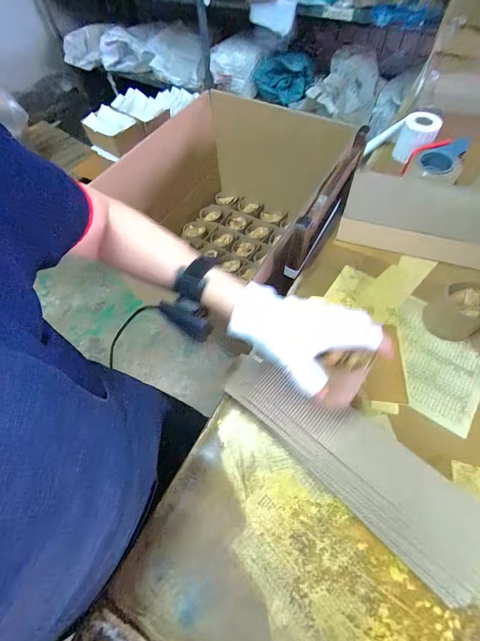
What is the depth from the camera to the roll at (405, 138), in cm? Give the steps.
Opposite edges: (364, 157), (429, 112)
True size across the line of sight ~ 19.7 cm
Size in the image = sqrt((429 - 364)**2 + (157 - 112)**2) = 79 px
Focal length ~ 300 px
Depth = focal length * true size / size in the image = 300 * 19.7 / 79 = 74.8 cm
